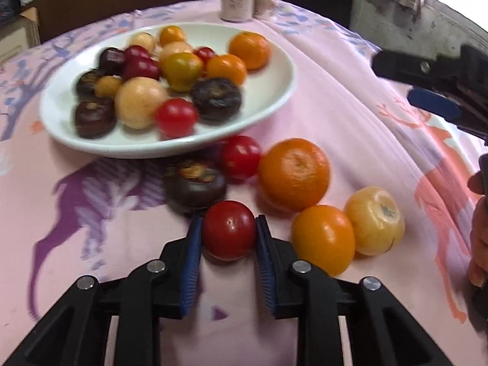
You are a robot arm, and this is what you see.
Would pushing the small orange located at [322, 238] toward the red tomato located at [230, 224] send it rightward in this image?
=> no
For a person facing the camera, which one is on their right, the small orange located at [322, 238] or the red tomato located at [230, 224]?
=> the red tomato
